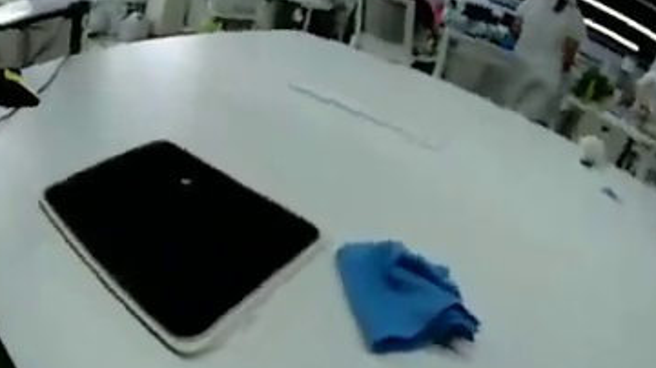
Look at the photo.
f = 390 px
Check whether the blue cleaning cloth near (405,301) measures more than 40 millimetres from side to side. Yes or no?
yes
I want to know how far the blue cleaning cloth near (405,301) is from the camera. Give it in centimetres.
~27 centimetres
